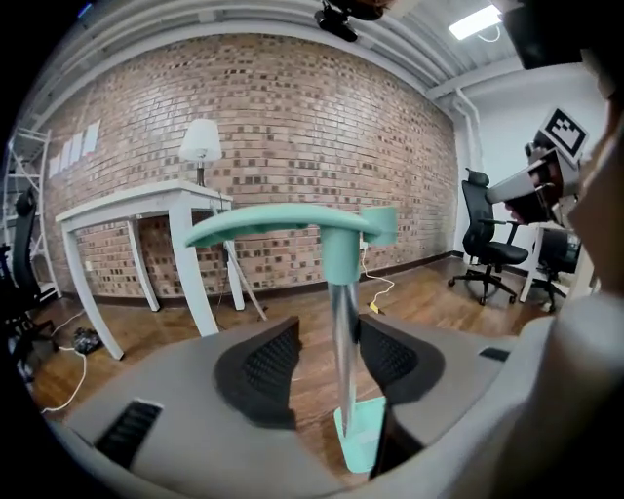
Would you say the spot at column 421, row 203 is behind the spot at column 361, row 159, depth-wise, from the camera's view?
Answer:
yes
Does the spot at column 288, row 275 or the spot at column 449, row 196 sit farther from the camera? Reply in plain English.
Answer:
The spot at column 449, row 196, I'd say.
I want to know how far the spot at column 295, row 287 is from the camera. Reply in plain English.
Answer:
108.1 centimeters from the camera.
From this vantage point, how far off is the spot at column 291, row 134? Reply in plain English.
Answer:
I'd say 83.0 centimeters.
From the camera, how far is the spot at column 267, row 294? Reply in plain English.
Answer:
101.2 centimeters or so.
